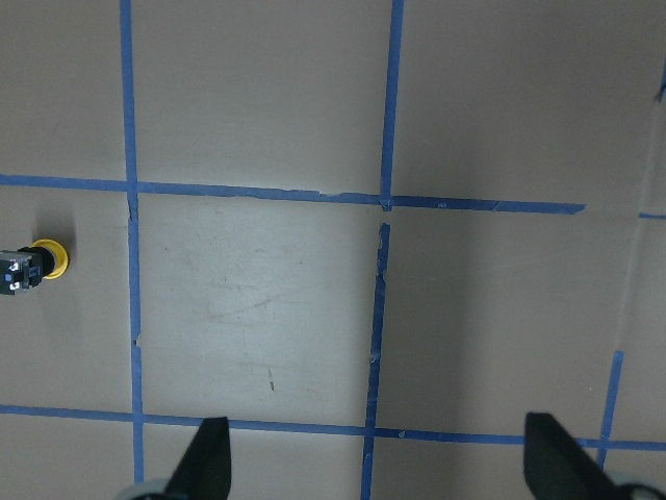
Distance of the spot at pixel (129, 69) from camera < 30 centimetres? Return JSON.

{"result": false}

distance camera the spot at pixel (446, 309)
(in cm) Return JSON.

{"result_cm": 47.4}

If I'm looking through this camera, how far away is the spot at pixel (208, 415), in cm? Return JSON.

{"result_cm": 50.2}

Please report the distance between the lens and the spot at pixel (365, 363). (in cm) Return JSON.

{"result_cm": 48.7}

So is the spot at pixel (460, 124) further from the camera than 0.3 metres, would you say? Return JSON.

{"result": true}

